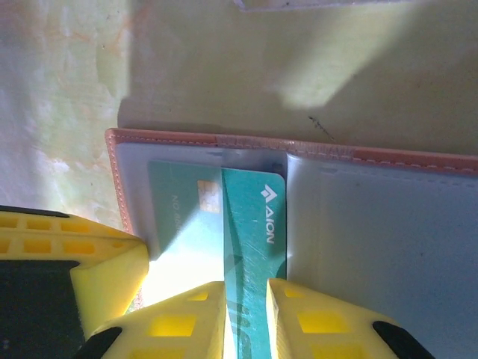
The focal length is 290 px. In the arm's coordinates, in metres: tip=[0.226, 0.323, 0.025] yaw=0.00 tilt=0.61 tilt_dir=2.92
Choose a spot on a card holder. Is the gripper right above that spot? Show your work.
Card holder: at (388, 225)
Spot straight below the gripper: (255, 284)
Offset right in the image ≈ 0.036 m
Offset up in the image ≈ 0.029 m
Image right, in the arm's axes = (cos(yaw), sin(yaw)) = (cos(0.00), sin(0.00)) = (1.000, 0.000)
Image up, in the arm's axes = (-sin(yaw), cos(yaw)) = (0.000, 1.000)
Move = offset right × image right + offset up × image up = 0.036 × (1.000, 0.000) + 0.029 × (0.000, 1.000) = (0.036, 0.029) m
Target = tip + move = (0.226, 0.323) + (0.036, 0.029) = (0.262, 0.352) m
Length of the move = √(0.036² + 0.029²) = 0.046 m
Lined up (within 0.02 m)? 0.046 ≥ 0.02, so no
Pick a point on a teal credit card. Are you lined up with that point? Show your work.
Teal credit card: at (254, 239)
Spot straight below the gripper: (255, 284)
Offset right in the image ≈ -0.001 m
Offset up in the image ≈ 0.017 m
Image right, in the arm's axes = (cos(yaw), sin(yaw)) = (cos(0.00), sin(0.00)) = (1.000, 0.000)
Image up, in the arm's axes = (-sin(yaw), cos(yaw)) = (0.000, 1.000)
Move = offset right × image right + offset up × image up = -0.001 × (1.000, 0.000) + 0.017 × (0.000, 1.000) = (-0.001, 0.017) m
Target = tip + move = (0.226, 0.323) + (-0.001, 0.017) = (0.225, 0.340) m
Length of the move = √((-0.001)² + 0.017²) = 0.017 m
Lined up (within 0.02 m)? 0.017 < 0.02, so yes
